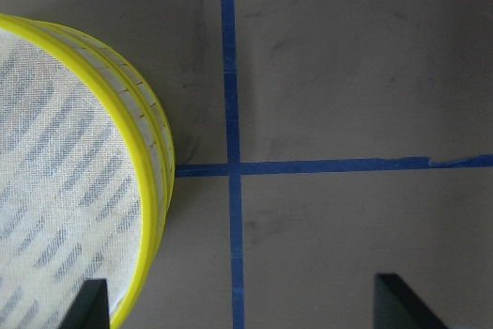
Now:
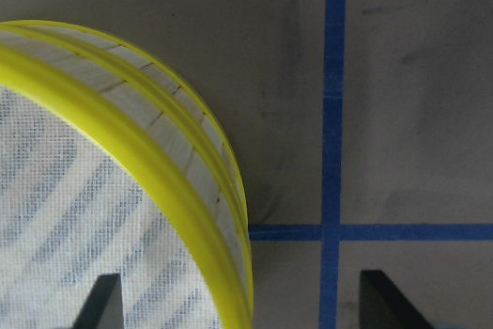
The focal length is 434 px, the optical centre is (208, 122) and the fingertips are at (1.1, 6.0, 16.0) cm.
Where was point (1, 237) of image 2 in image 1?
[6, 144]
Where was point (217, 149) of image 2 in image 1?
[148, 102]
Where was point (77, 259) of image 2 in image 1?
[54, 158]
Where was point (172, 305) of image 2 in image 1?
[113, 185]
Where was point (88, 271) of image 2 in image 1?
[61, 165]
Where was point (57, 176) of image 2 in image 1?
[42, 103]
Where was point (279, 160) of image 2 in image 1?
[196, 117]
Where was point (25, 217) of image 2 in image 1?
[22, 130]
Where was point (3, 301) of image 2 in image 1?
[5, 187]
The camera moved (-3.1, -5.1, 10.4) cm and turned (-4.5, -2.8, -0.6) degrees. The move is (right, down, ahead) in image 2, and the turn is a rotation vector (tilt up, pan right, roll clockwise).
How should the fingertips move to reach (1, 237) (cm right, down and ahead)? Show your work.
Same point in image 1: (6, 144)
Lens distortion: small
Corrected for the turn = (6, 144) rotated by (4.5, 2.8, 0.6) degrees = (31, 108)
Disparity in y = 108 − 237 = -129 px
Pixels from centre = 108 − 122 = -14 px
Depth = (focal length × move down − pixels from centre × move ahead) ÷ disparity = (434 × (-5.1) − (-14) × 10.4) ÷ (-129) = (-2213.4 − (-145.6)) ÷ (-129) = -2067.8 ÷ (-129) = 16.0 cm
Right of the camera = (x − centre x) × depth ÷ focal length = (1 − 208) × 16.0 ÷ 434 = -7.6 cm
Down from the camera = (y − centre y) × depth ÷ focal length = (237 − 122) × 16.0 ÷ 434 = 4.2 cm
From the fingertips = (right, down, depth) − fingertips = (-7.6, 4.2, 16.0) − (1.1, 6.0, 16.0) = (-8.7, -1.8, 0.0) cm
Would the fingertips close on that exact spot? no
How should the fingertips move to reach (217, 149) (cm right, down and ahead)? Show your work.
Same point in image 1: (148, 102)
Lens distortion: small
Corrected for the turn = (148, 102) rotated by (4.5, 2.8, 0.6) degrees = (170, 67)
Disparity in y = 67 − 149 = -82 px
Pixels from centre = 67 − 122 = -55 px
Depth = (focal length × move down − pixels from centre × move ahead) ÷ disparity = (434 × (-5.1) − (-55) × 10.4) ÷ (-82) = (-2213.4 − (-572)) ÷ (-82) = -1641.4 ÷ (-82) = 20.0 cm
Right of the camera = (x − centre x) × depth ÷ focal length = (217 − 208) × 20.0 ÷ 434 = 0.4 cm
Down from the camera = (y − centre y) × depth ÷ focal length = (149 − 122) × 20.0 ÷ 434 = 1.2 cm
From the fingertips = (right, down, depth) − fingertips = (0.4, 1.2, 20.0) − (1.1, 6.0, 16.0) = (-0.7, -4.8, 4.0) cm
Would the fingertips close on that exact spot? no
